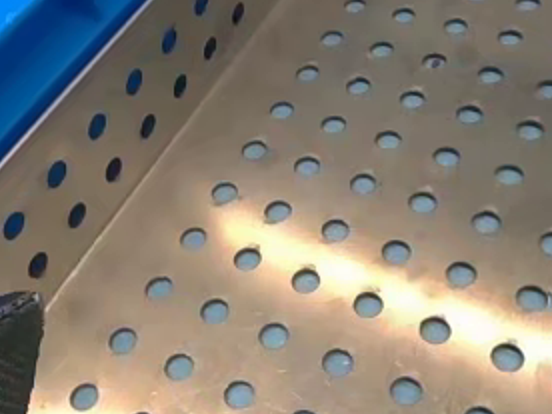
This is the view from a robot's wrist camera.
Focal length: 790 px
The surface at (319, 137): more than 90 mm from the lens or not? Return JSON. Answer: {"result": true}
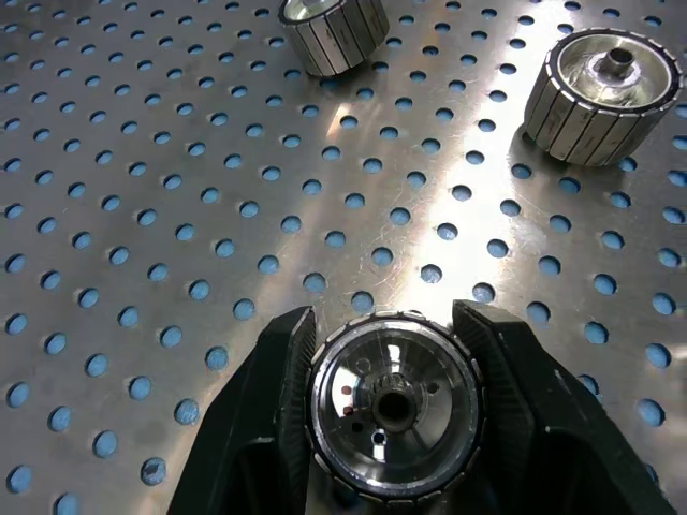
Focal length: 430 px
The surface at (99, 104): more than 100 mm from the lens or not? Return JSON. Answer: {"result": true}
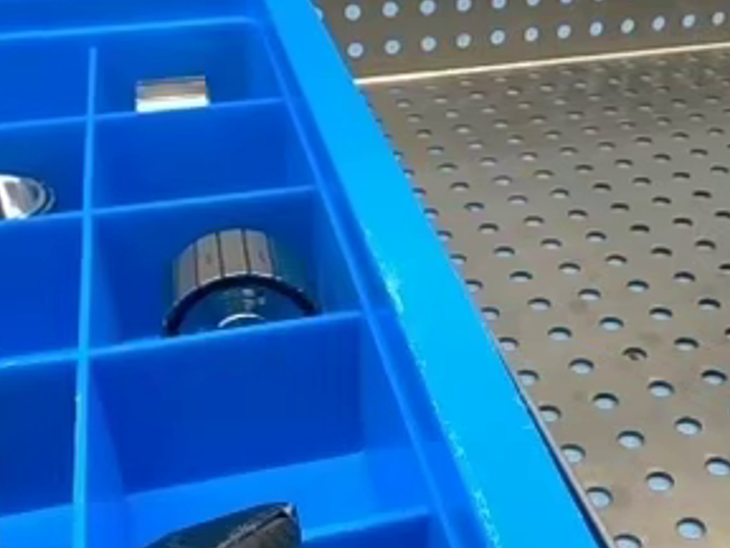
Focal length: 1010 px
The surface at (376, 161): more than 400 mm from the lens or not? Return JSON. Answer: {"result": false}
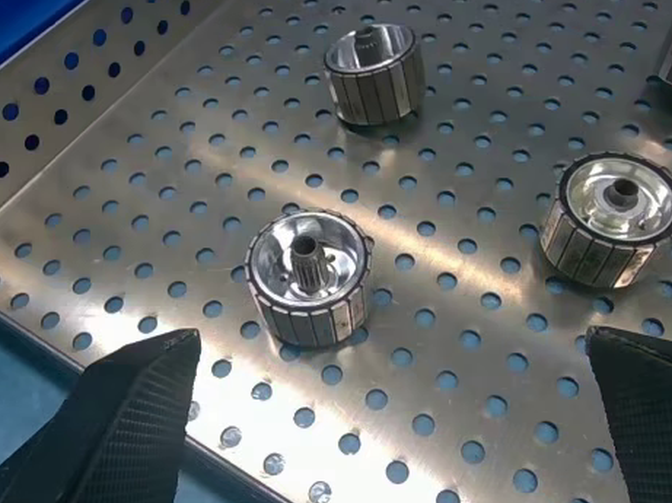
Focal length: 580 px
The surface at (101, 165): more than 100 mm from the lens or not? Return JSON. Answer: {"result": true}
